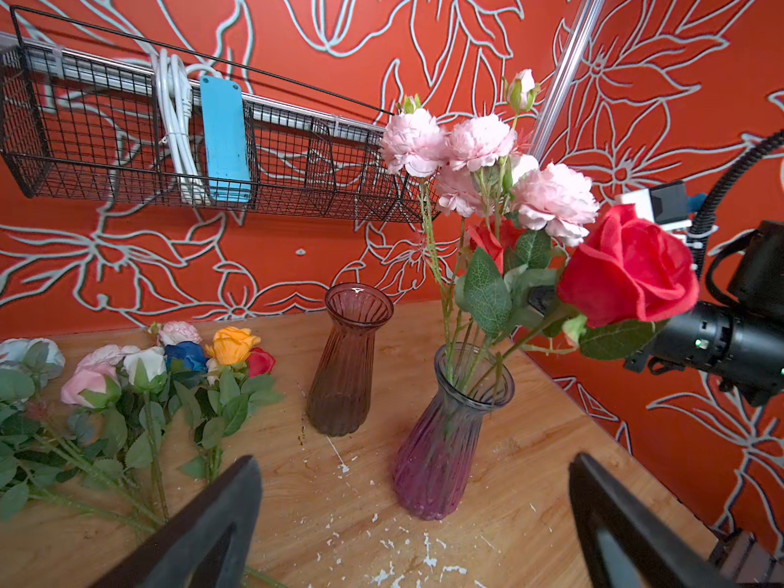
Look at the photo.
Operator: Estimate the position of the red rose with respect to the gripper's fingertips: three numbers x, y, z in cm, camera axes x right, y down, z forward.
Robot: 11.2, -5.9, 7.6
Operator: Could you work out the 3D offset from the gripper's fingertips to the empty brown vase? Three numbers please, in cm, along the camera axes: x right, y down, z forward.
Robot: -9.0, 5.5, 37.8
